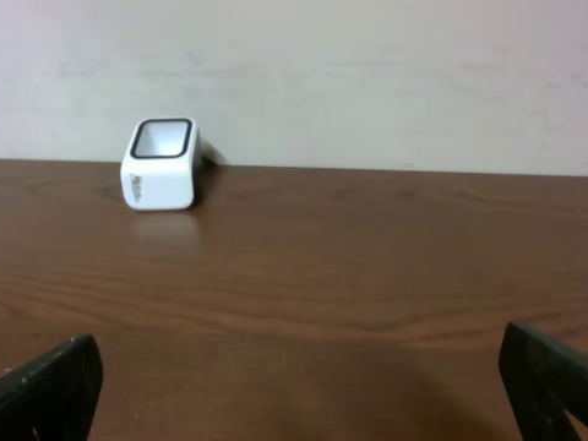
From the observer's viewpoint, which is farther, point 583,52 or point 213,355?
point 583,52

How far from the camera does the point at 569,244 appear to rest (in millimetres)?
433

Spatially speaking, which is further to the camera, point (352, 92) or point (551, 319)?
point (352, 92)

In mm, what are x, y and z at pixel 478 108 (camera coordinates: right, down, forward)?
(252, -153, 541)

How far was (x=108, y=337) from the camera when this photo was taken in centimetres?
32.4

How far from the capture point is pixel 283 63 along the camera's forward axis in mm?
540

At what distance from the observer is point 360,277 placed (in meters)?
0.387

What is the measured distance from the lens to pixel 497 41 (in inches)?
19.51

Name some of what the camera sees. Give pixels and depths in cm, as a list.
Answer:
- scanner (161, 164): 46.9 cm

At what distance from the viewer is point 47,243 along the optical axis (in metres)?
0.442

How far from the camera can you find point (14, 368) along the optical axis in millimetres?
296

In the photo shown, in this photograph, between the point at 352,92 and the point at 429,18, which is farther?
the point at 352,92

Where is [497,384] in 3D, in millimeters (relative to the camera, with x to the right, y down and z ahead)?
(146, 117, 283)

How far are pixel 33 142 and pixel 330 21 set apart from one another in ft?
1.678

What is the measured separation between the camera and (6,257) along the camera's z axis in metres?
0.419

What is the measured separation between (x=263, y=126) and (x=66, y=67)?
11.86 inches

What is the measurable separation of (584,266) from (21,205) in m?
0.670

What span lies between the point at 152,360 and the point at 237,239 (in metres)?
0.173
